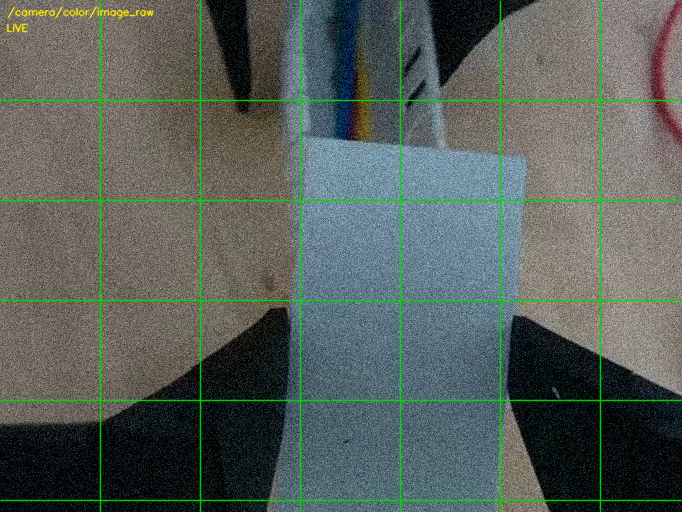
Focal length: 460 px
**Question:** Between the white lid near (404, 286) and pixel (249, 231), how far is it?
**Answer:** 0.118 meters.

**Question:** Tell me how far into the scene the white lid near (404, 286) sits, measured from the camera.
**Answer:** 0.102 meters.

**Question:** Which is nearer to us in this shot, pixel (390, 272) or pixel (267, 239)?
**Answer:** Pixel (390, 272).

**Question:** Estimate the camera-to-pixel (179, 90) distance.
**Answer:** 0.211 meters.

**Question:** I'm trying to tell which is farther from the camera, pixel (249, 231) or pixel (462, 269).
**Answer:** Pixel (249, 231).

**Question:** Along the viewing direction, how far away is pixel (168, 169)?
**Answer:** 0.202 meters.

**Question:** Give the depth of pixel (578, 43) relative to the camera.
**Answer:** 0.271 meters.

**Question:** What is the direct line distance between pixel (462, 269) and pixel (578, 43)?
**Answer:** 0.242 meters.

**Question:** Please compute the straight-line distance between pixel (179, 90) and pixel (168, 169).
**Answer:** 0.039 meters.

